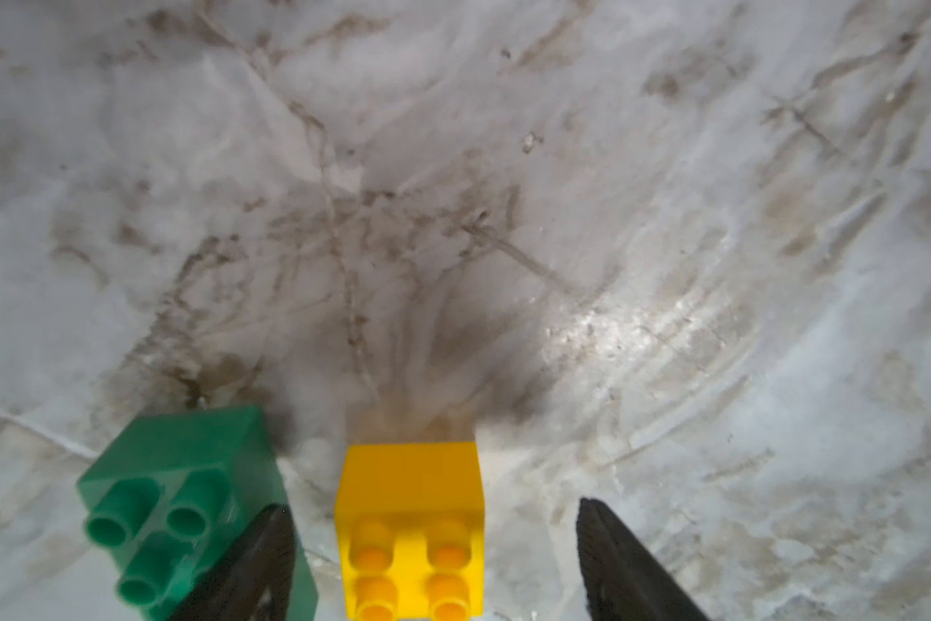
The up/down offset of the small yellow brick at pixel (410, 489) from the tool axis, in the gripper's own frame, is 6 mm up.
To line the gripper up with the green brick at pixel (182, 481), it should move 51 mm left and 13 mm up.
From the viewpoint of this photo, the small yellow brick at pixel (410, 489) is 96 mm away.
